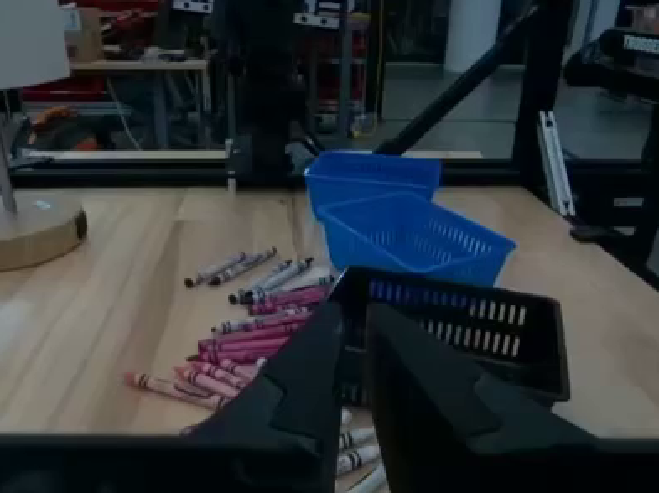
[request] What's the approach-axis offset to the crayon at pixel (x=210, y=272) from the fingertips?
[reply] 38 cm
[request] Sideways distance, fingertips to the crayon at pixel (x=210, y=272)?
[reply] 11 cm left
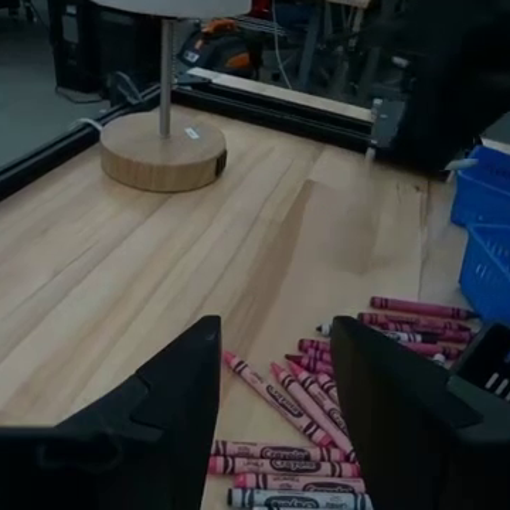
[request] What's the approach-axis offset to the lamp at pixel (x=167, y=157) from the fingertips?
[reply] 39 cm
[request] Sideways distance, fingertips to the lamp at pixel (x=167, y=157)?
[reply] 8 cm left
